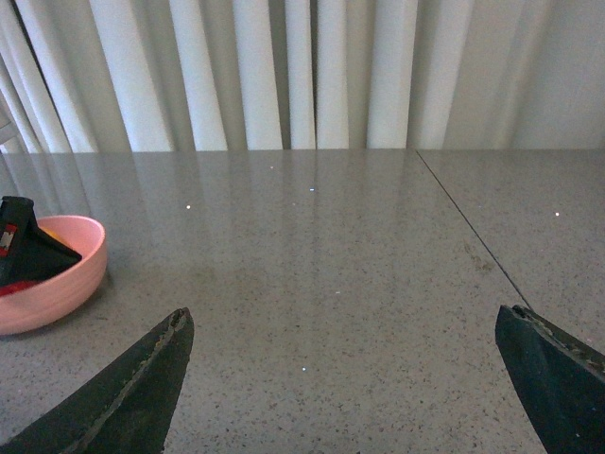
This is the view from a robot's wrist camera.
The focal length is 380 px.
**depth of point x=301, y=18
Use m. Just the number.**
0.593

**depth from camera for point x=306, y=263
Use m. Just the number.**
0.392

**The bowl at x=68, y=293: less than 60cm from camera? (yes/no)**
Yes

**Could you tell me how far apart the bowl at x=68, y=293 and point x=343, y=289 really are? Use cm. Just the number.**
22.8

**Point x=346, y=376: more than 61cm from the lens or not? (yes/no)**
No

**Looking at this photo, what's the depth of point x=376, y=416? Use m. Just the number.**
0.243

